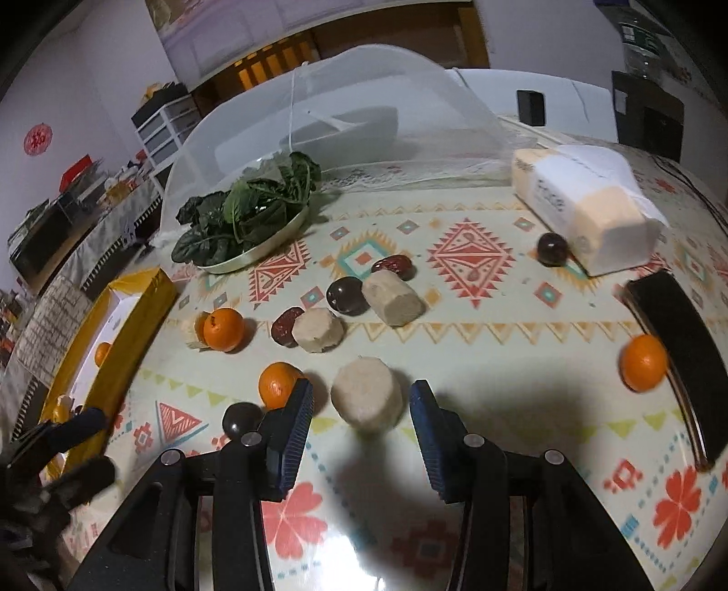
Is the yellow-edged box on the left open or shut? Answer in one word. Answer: Open
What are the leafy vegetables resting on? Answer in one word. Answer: Plate
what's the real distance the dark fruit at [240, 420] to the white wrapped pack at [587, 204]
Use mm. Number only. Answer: 276
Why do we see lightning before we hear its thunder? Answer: Light travels much faster than sound, so the flash reaches us first.
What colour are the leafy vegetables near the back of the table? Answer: The leafy vegetables are dark green.
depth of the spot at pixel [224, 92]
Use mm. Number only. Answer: 1136
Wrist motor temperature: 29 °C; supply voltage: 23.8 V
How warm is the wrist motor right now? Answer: The wrist motor is at 29 °C.
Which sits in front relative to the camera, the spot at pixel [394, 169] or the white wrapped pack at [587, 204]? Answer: white wrapped pack at [587, 204]
